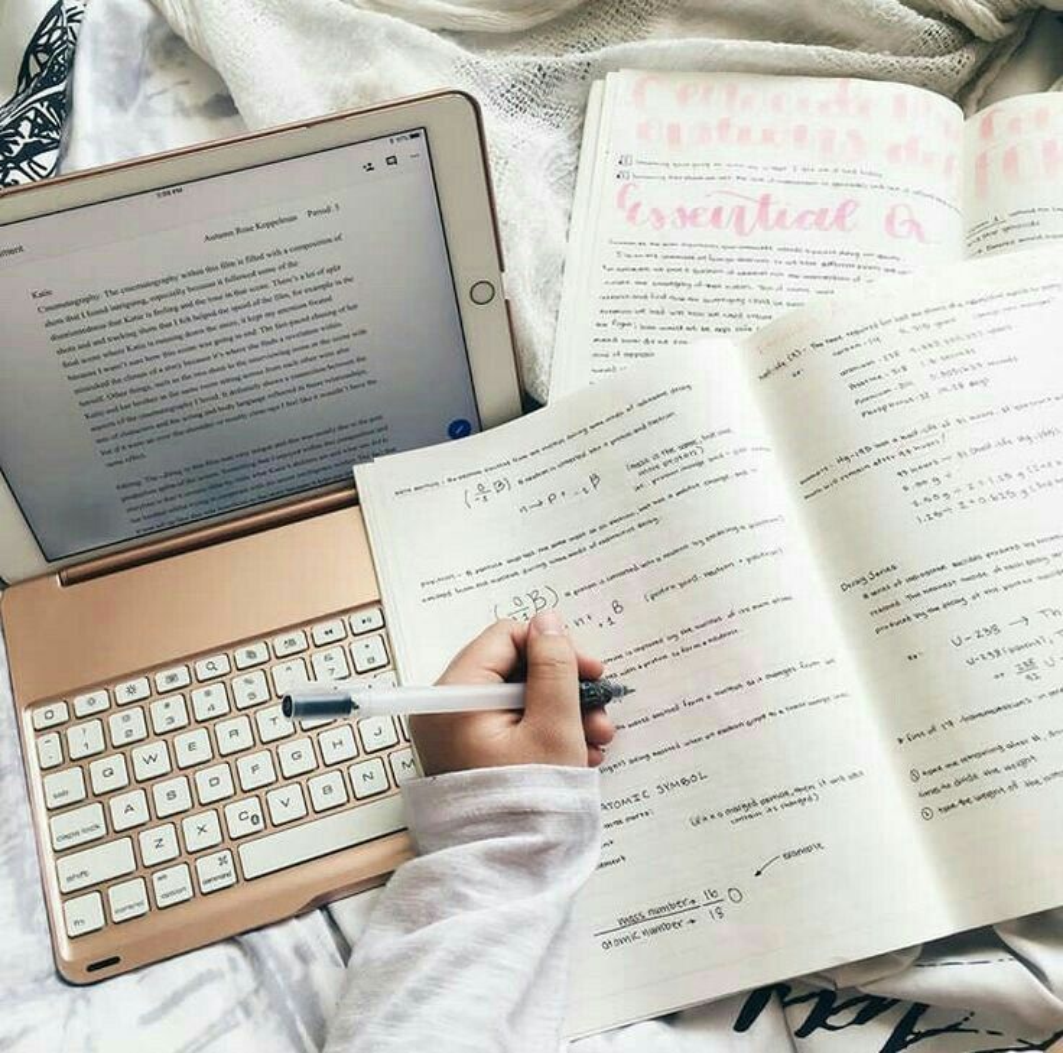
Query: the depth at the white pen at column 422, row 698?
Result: about 64.7 cm
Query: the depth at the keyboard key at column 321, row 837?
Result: about 69.2 cm
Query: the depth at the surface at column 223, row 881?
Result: about 68.6 cm
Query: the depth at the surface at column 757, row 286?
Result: about 80.8 cm
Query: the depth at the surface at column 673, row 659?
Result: about 69.8 cm
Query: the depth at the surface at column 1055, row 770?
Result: about 65.7 cm
